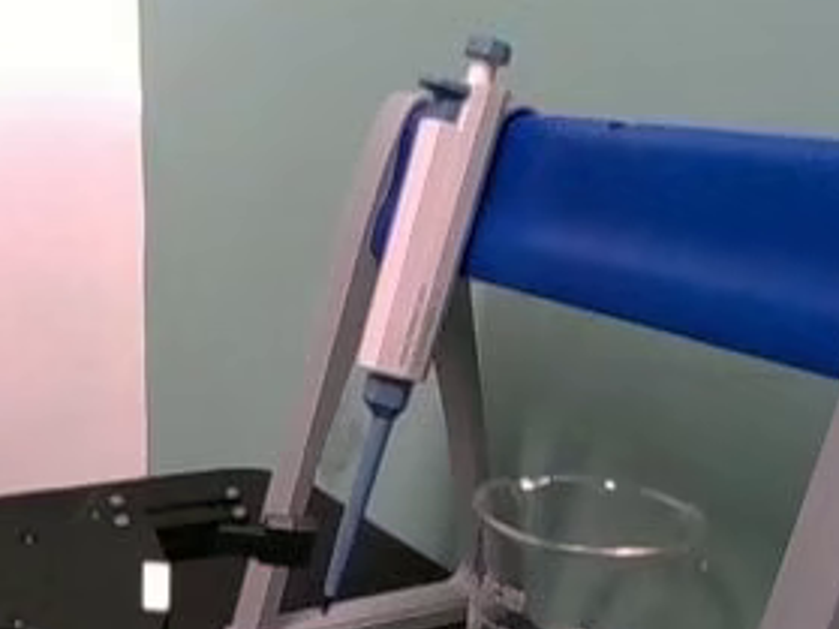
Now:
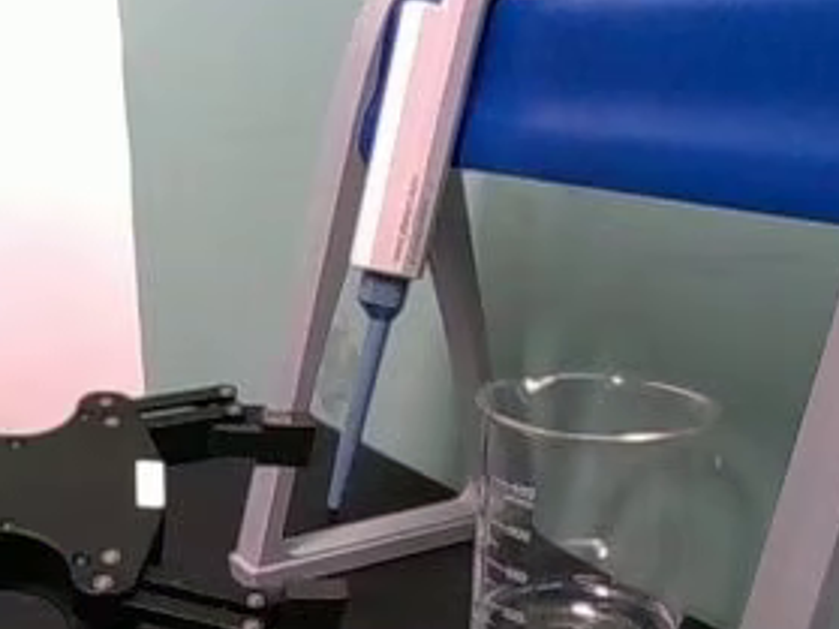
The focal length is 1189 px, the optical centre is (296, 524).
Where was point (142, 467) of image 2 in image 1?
[149, 569]
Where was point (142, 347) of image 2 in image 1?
[146, 396]
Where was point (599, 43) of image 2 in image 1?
[606, 176]
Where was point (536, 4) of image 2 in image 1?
[548, 130]
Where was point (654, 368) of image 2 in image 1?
[646, 473]
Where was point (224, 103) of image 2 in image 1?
[239, 174]
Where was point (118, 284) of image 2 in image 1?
[126, 337]
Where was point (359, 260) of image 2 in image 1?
[366, 360]
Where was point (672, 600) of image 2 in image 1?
out of view
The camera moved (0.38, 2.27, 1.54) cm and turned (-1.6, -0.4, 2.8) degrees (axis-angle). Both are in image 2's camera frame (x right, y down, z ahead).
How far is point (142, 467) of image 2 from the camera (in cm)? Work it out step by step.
Same point in image 1: (149, 569)
Lens distortion: small
Corrected for the turn = (149, 569) rotated by (1.6, 0.4, -2.8) degrees = (159, 543)
Shift in y = 543 − 467 = 76 px
Pixels from centre = 543 − 524 = 19 px
Depth = (focal length × move down − pixels from centre × move ahead) ÷ shift = (1189 × 2.27 − 19 × 1.54) ÷ 76 = (2699.03 − 29.26) ÷ 76 = 2669.77 ÷ 76 = 35.1 cm
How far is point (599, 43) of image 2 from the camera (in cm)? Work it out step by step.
Same point in image 1: (606, 176)
Lens distortion: small
Corrected for the turn = (606, 176) rotated by (1.6, 0.4, -2.8) degrees = (599, 124)
Shift in y = 124 − 43 = 81 px
Pixels from centre = 124 − 524 = -400 px
Depth = (focal length × move down − pixels from centre × move ahead) ÷ shift = (1189 × 2.27 − (-400) × 1.54) ÷ 81 = (2699.03 − (-616)) ÷ 81 = 3315.03 ÷ 81 = 40.9 cm
